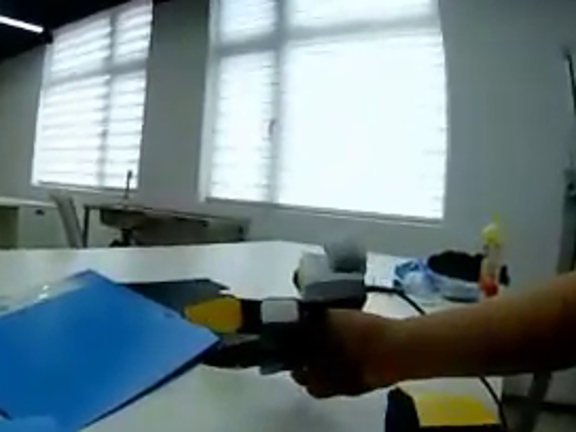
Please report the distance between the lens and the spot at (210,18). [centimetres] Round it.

322 cm.

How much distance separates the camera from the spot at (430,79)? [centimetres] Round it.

About 244 cm.

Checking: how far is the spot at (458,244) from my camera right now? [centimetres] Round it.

I'd say 235 cm.

